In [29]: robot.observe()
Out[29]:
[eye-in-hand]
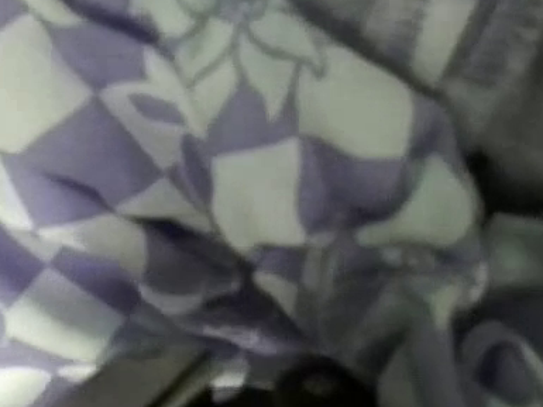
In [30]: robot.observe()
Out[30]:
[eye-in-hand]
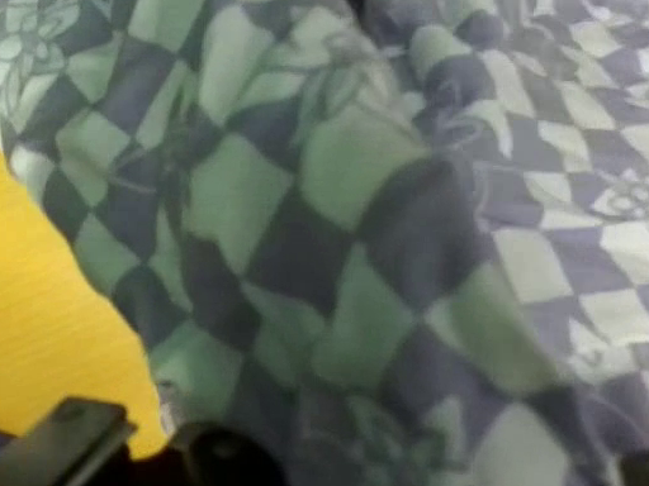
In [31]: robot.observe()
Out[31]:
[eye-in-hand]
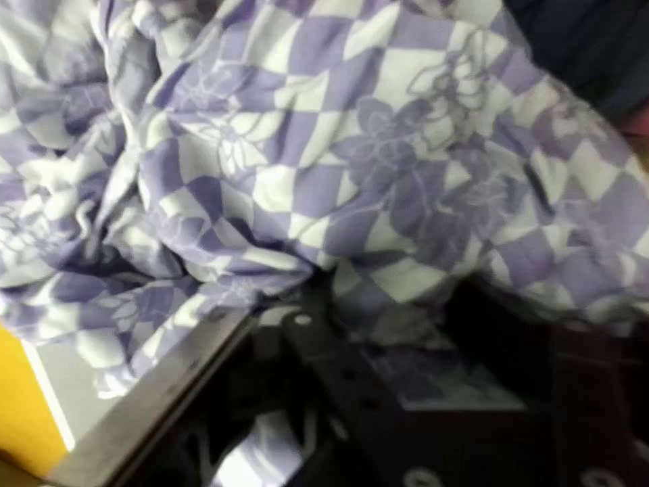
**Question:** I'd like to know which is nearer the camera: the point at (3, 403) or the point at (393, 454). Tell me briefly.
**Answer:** Should be the point at (393, 454).

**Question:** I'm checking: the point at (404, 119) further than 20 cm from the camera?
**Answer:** No.

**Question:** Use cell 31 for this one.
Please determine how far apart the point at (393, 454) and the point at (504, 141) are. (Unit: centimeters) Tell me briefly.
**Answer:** About 7.9 cm apart.

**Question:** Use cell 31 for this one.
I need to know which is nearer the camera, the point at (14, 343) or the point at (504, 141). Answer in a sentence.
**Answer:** The point at (504, 141) is nearer.

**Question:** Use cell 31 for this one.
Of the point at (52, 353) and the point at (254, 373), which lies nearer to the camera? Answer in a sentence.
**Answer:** I'd say the point at (254, 373).

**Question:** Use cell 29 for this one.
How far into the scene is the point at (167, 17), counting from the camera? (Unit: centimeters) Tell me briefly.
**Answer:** 12.9 cm or so.

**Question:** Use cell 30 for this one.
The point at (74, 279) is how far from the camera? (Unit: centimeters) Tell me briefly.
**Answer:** Around 45.5 cm.

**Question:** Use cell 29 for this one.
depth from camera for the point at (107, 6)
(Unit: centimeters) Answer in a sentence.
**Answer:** I'd estimate 13.0 cm.

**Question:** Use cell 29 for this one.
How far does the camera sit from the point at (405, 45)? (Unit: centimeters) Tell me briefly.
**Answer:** 14.2 cm from the camera.

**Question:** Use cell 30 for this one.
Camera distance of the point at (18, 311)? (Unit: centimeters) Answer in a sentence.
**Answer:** I'd say 46.0 cm.

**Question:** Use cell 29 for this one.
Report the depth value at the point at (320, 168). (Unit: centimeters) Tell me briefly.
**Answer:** 12.5 cm, roughly.

